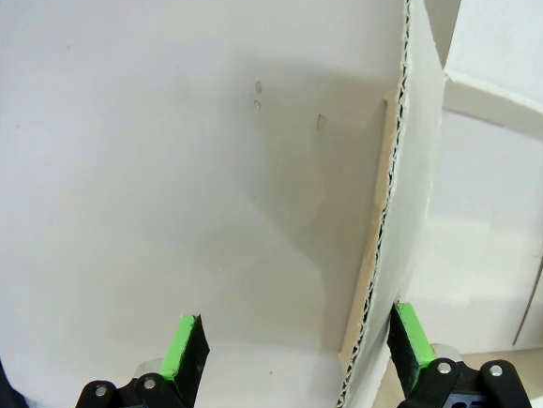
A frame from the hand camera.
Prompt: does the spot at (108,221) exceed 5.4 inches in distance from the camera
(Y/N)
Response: Y.

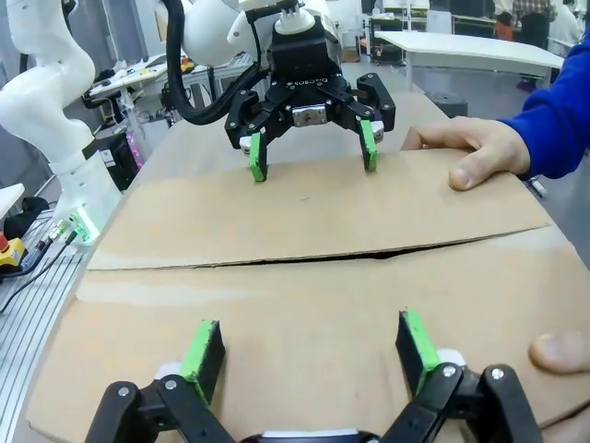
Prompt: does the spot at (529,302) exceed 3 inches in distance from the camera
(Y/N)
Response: Y.

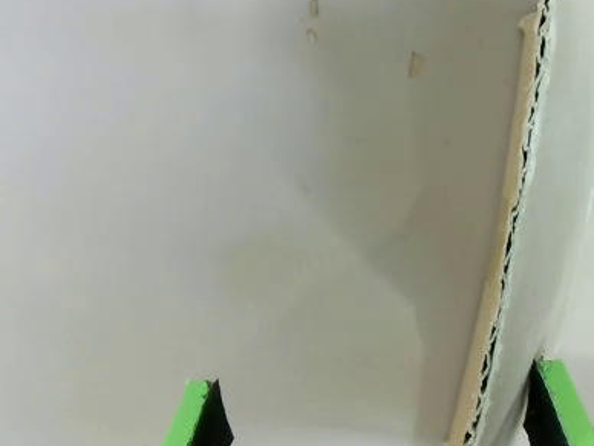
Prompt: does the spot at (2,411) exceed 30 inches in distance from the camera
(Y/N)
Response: N.

